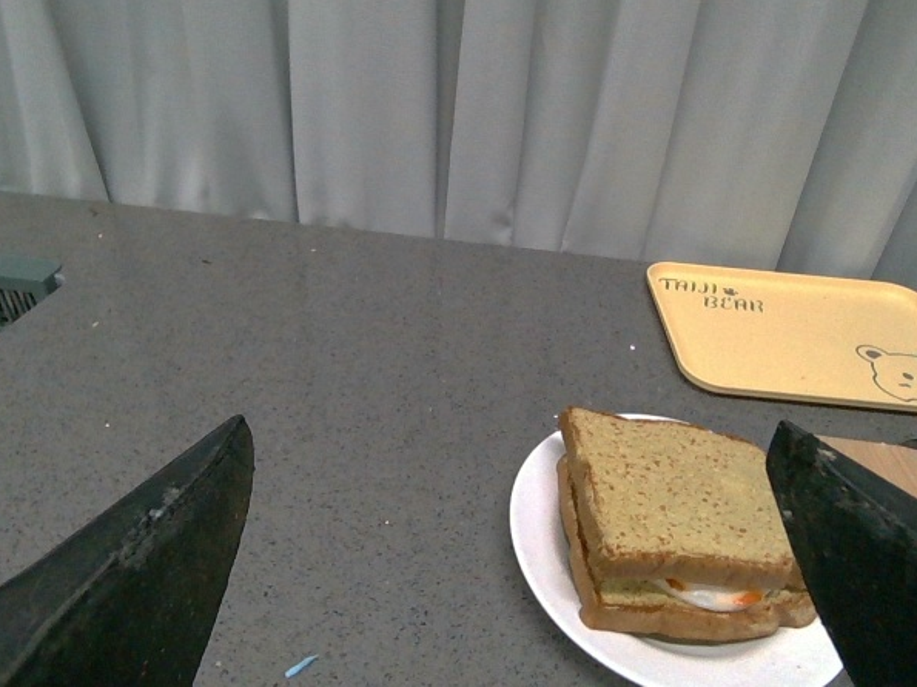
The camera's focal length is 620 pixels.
- Report the distance the top slice at (674, 495) lies ahead of the fingertips along the gripper's heading.
(a) 32.6cm (b) 8.5cm (c) 4.3cm (d) 16.6cm
- (d) 16.6cm
- Looking at the wrist feed, should the fingers be moved up or down to point at the plate at (694, 664)?
(a) up (b) down
- (b) down
- How much left-right adjustment before the fingers are lined up with the plate at (694, 664)?
(a) left: 11.5cm (b) right: 11.5cm
- (b) right: 11.5cm
- Sideways, where's the top slice at (674, 495) compared to the fingertips?
(a) left: 11.4cm (b) right: 11.4cm
- (b) right: 11.4cm
- In the wrist camera's image, what's the vertical gap between the top slice at (674, 495) and the gripper's pointing direction?
(a) up: 18.2cm (b) down: 18.2cm
- (b) down: 18.2cm
